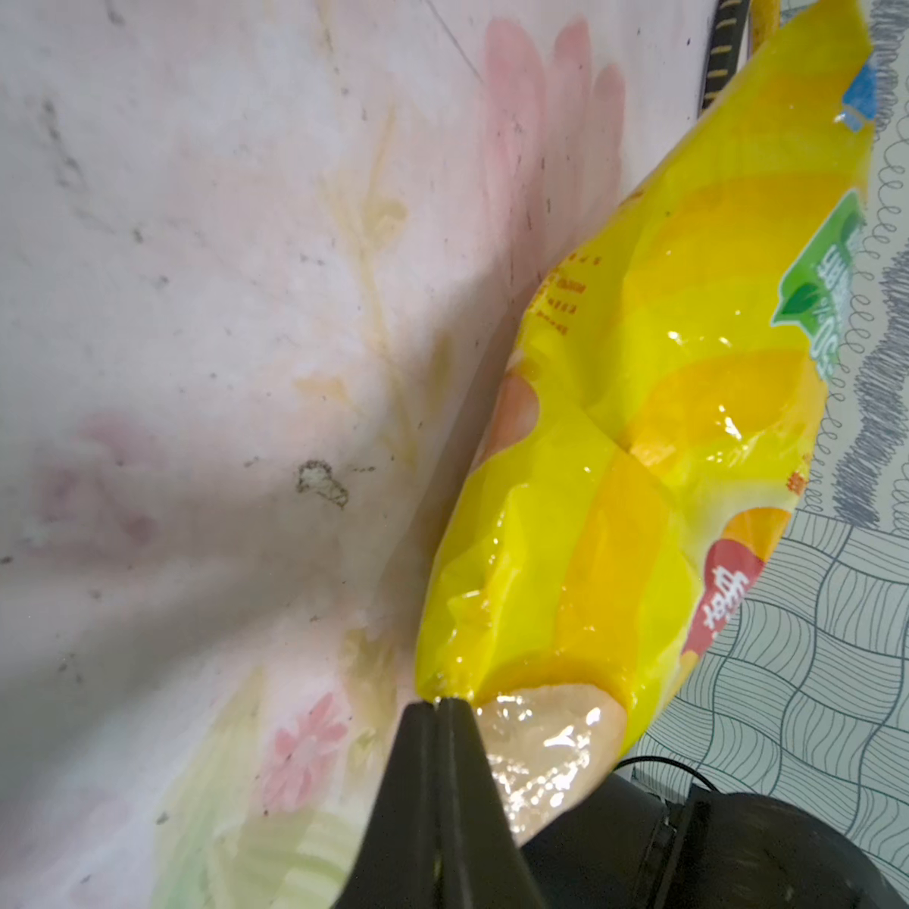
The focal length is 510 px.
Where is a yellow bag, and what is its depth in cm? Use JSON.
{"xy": [633, 490], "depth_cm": 12.3}
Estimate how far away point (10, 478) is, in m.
0.071
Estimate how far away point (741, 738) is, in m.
0.469
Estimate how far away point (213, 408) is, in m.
0.092
